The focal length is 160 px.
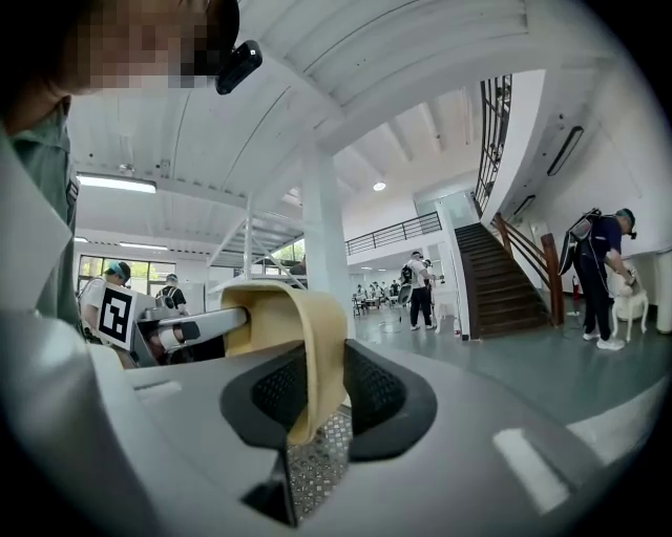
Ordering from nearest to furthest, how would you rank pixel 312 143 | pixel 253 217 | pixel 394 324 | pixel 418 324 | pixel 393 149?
pixel 253 217 < pixel 312 143 < pixel 418 324 < pixel 394 324 < pixel 393 149

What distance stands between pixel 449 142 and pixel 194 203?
759.3 centimetres

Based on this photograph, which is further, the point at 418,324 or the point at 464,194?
the point at 464,194

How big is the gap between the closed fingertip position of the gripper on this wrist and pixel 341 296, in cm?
101.6

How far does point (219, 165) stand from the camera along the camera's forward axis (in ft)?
4.940

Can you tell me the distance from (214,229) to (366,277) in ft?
21.241

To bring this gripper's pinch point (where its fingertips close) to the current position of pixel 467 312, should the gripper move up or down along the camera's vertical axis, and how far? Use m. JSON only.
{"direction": "down", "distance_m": 0.636}

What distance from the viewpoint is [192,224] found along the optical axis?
269.2 centimetres

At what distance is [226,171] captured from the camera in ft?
5.361

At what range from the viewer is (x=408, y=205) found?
18.906 feet

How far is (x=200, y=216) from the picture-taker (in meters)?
2.487

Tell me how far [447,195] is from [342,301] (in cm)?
701.3

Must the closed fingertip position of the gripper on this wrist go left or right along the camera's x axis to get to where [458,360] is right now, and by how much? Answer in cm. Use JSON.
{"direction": "right", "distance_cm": 142.3}

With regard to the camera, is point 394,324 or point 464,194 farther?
point 464,194

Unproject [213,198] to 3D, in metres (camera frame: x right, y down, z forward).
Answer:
(-1.723, -0.946, 1.885)

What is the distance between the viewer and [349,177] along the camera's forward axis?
5.998 m

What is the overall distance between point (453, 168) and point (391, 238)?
3.657 metres

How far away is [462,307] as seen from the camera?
6.197ft

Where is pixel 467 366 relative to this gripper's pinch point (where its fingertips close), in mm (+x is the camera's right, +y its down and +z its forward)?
(1404, 1013, 1077)

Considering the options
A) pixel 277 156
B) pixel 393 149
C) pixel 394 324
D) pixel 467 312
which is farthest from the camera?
pixel 393 149

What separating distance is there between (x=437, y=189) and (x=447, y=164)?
106.2 centimetres

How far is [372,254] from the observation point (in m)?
6.658

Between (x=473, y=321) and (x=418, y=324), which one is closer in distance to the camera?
(x=473, y=321)

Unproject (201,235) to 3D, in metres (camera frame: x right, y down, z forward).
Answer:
(-3.187, -0.694, 3.166)

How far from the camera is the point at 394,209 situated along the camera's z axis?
6157mm

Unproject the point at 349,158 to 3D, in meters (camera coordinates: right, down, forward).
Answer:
(0.569, -3.743, 5.030)

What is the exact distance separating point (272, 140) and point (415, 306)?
11.568 feet
